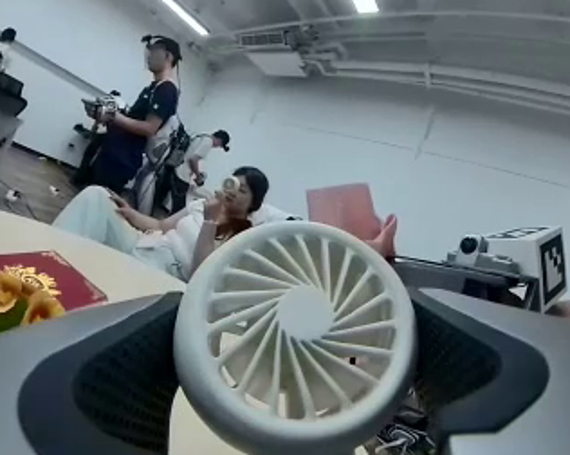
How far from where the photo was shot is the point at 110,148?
160.9 centimetres

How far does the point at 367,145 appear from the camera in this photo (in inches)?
118.46

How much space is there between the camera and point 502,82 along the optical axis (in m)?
1.72

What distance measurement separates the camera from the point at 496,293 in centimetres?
18.5

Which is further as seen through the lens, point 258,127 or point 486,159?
point 258,127

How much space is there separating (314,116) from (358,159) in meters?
0.97

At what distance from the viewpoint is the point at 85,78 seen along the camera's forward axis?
3.37 meters

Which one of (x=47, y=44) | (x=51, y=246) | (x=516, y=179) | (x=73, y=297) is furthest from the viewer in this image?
(x=47, y=44)

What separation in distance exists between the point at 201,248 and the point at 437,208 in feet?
7.53

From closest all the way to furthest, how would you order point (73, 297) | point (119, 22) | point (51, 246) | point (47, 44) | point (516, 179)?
1. point (73, 297)
2. point (51, 246)
3. point (516, 179)
4. point (47, 44)
5. point (119, 22)

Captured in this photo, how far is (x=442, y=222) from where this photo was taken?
2462mm

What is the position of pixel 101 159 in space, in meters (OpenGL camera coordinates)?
(-1.265, 0.410, -1.645)

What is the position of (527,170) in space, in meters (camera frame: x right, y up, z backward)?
(2.331, 0.421, -2.062)

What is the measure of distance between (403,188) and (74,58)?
5.03m

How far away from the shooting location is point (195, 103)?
502.2cm

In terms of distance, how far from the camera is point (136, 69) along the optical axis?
3.87 m

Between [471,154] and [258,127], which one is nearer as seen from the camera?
[471,154]

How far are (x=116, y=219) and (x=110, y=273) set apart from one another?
547 millimetres

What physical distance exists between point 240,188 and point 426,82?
2.21m

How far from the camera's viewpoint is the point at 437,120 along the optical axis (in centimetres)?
260.1

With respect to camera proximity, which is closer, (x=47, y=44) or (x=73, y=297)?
(x=73, y=297)

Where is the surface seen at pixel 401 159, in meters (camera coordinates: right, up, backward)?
(1.275, 0.701, -2.765)

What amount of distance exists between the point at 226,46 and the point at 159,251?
4.16 metres
